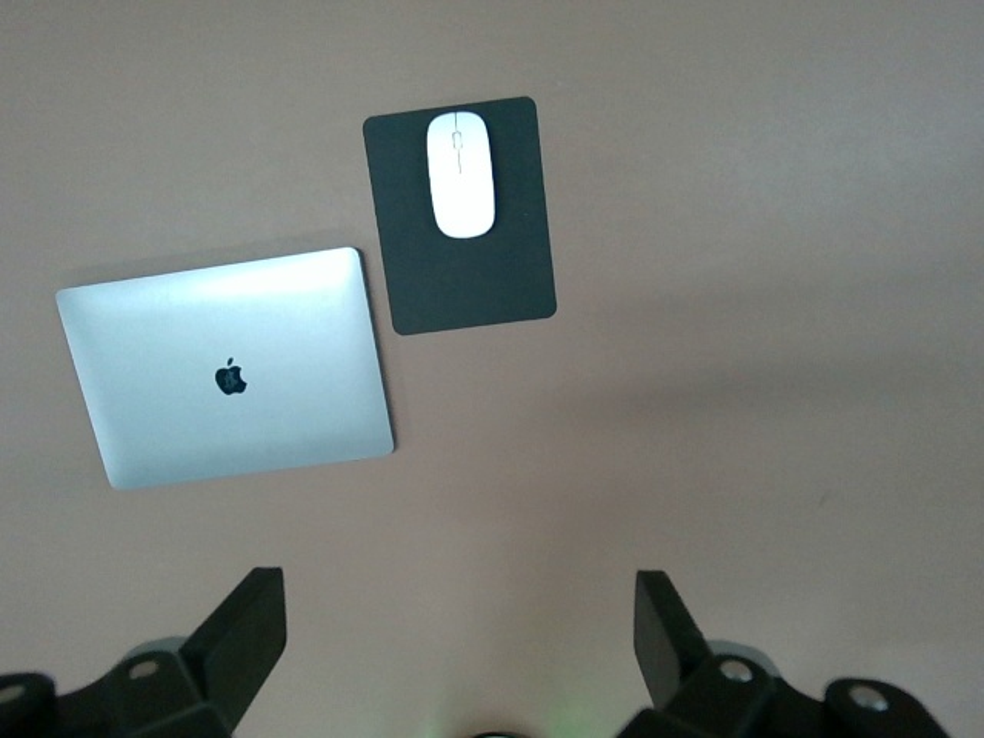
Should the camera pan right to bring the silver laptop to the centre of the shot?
No

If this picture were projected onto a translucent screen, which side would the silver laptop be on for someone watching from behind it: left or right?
Right

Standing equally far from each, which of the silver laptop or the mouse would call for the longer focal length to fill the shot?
The mouse

